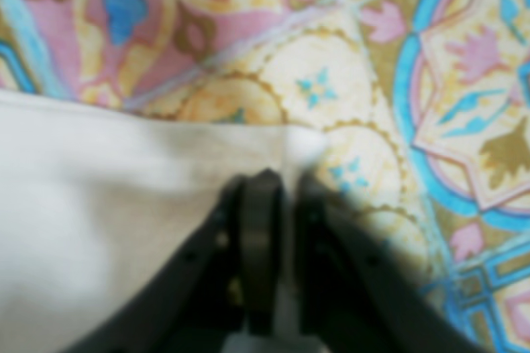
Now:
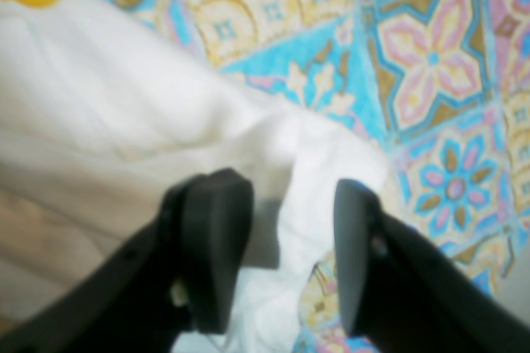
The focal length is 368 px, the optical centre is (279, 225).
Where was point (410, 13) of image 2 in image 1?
out of view
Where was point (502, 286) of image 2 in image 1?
out of view
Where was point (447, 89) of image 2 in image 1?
out of view
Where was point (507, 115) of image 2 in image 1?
out of view
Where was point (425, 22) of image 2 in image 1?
out of view
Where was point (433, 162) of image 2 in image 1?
out of view
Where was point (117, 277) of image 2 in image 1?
on the gripper
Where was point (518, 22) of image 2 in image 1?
out of view
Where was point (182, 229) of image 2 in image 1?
on the gripper
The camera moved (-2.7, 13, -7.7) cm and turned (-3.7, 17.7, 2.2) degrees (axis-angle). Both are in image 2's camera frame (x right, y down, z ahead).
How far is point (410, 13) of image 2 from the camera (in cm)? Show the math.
In image 1: out of view, so can't triangulate
Estimated depth: about 21.9 cm
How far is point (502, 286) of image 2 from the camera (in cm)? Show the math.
In image 1: out of view, so can't triangulate
Estimated depth: about 30.0 cm
